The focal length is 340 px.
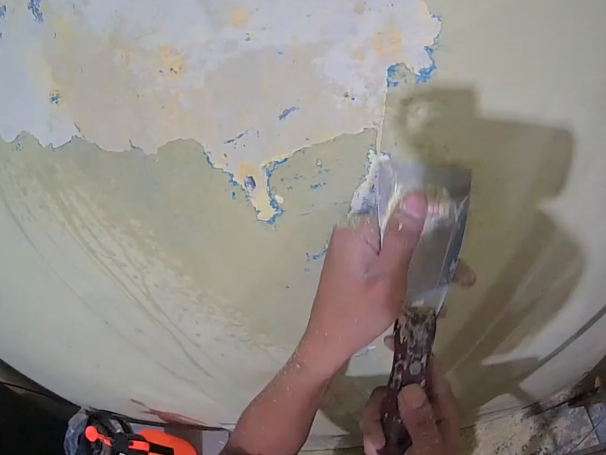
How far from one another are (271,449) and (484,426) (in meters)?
1.286

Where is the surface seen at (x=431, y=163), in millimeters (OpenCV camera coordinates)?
(80, -40, 198)

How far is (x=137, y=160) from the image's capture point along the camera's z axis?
202 millimetres

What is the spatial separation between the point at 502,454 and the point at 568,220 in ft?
4.418

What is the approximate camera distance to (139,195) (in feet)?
0.739

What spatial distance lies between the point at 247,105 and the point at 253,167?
0.139 ft

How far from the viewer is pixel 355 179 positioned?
0.213m

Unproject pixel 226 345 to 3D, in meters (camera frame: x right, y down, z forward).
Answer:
(-0.098, 0.147, 0.397)

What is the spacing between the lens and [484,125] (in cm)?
17.9

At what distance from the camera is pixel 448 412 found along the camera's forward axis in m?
0.196

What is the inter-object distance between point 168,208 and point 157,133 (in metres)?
0.063

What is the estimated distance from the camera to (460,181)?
7.86 inches

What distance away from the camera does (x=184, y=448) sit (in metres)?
0.671

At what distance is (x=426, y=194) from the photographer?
20.1 centimetres

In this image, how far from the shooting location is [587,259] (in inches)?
11.41

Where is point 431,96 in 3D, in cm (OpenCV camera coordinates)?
(7.1, -7.3, 16.8)

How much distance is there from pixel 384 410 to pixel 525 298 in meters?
0.258
